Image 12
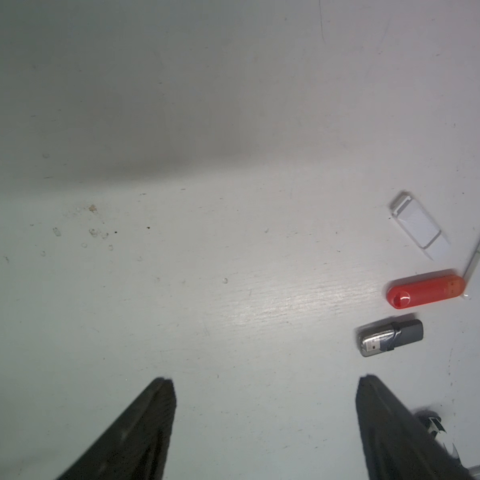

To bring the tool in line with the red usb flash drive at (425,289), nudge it right.
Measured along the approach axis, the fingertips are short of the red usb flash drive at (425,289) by eleven centimetres.
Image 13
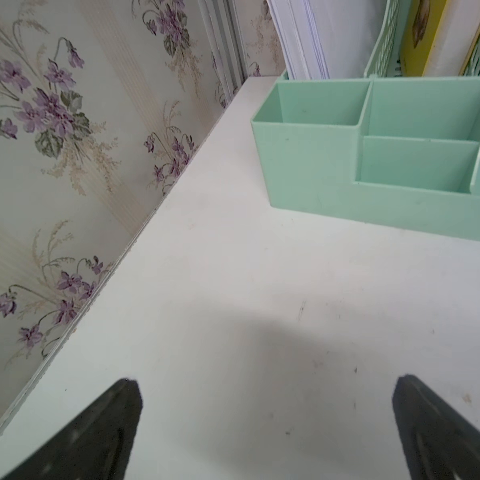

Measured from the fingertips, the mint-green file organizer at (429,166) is twenty centimetres away.
